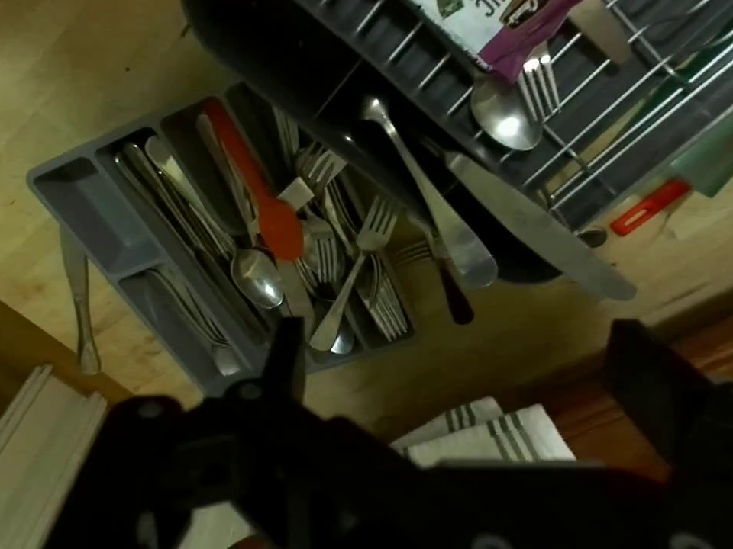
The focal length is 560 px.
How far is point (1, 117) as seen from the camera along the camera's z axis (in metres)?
0.488

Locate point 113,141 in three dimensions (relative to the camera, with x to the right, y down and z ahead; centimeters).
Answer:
(-20.9, -11.0, 45.6)

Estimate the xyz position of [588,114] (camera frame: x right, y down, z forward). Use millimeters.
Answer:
(174, -126, 448)

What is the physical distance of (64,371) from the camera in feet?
6.565

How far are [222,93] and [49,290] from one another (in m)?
0.326

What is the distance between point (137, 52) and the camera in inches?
17.96

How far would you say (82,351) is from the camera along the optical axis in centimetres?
64.4

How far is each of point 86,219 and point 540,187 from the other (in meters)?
0.416

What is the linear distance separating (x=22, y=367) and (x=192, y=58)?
1950 mm

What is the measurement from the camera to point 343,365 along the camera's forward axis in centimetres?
66.1

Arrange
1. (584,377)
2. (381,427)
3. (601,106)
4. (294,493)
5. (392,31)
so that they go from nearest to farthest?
(294,493), (392,31), (601,106), (584,377), (381,427)

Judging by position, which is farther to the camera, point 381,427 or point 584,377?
point 381,427

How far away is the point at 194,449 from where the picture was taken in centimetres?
10.8

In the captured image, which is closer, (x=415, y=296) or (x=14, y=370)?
(x=415, y=296)

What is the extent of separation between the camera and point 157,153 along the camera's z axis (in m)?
0.469

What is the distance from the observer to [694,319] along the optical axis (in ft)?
2.030

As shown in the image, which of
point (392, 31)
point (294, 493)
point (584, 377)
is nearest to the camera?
point (294, 493)

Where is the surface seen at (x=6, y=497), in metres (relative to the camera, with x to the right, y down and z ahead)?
(-1.065, 0.662, 1.620)

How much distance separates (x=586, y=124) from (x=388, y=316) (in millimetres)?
254

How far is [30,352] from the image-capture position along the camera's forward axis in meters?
1.939

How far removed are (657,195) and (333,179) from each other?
299 millimetres

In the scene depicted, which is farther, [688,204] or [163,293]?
[163,293]

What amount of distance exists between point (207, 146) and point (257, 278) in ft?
0.434
